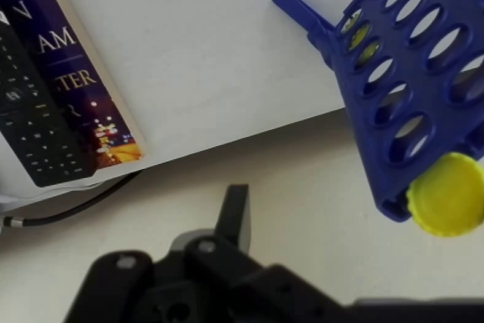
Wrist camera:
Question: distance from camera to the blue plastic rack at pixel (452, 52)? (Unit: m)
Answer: 0.196 m.

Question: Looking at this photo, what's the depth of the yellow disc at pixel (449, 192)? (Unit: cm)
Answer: 16.5 cm.

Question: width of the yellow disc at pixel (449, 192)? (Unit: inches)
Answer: 1.2 in.

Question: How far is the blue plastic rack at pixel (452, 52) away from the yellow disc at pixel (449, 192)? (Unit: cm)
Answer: 6.7 cm.

